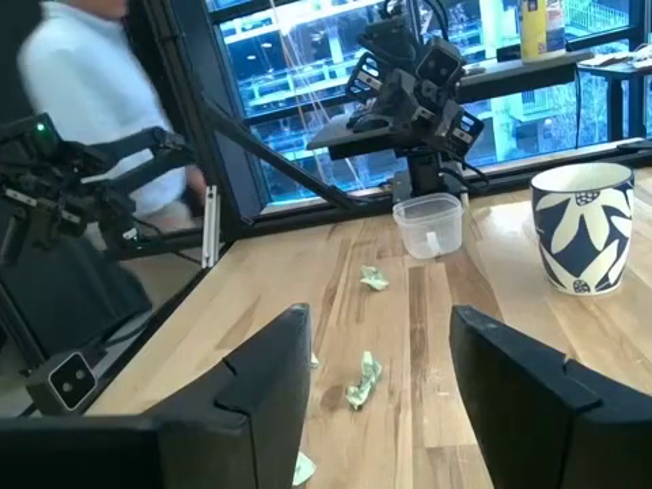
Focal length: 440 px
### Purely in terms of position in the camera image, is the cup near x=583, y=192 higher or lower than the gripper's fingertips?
Higher

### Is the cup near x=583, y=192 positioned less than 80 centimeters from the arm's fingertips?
Yes

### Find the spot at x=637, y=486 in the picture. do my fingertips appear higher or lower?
Higher

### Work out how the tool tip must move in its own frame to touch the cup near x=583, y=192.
Right 19.2 centimeters, down 3.1 centimeters, forward 26.4 centimeters

